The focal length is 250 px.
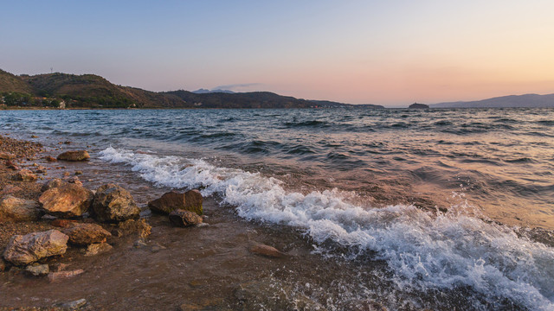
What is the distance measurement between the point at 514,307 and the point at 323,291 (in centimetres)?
203

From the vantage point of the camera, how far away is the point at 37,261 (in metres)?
3.06

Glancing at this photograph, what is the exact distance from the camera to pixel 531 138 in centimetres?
1538

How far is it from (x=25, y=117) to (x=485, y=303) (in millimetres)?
60301

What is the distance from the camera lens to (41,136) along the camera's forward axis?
1869 centimetres

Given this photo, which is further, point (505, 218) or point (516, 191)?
point (516, 191)

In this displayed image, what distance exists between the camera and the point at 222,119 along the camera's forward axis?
134 feet

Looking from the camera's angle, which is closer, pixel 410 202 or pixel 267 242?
pixel 267 242

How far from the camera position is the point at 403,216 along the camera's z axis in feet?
14.9

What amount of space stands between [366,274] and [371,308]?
592 mm

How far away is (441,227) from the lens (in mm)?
4156

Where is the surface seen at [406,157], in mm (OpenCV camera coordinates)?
(5346, 89, 10398)

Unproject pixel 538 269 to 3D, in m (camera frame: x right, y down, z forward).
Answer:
(3.26, 1.42, 3.13)

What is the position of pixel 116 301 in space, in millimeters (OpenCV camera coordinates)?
(-1611, 1472, 2525)

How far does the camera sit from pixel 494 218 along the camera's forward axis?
188 inches

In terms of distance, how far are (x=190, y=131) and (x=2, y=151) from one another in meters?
11.2

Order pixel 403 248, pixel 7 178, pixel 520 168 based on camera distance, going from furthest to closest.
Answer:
pixel 520 168, pixel 7 178, pixel 403 248

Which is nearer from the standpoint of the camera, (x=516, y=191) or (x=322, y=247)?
(x=322, y=247)

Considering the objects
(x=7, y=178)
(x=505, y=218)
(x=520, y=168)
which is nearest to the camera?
(x=505, y=218)

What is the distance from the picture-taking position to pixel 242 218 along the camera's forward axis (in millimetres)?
4852

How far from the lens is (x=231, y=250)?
3.59m

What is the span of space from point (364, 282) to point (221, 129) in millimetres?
21696

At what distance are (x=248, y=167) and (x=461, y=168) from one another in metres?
7.28
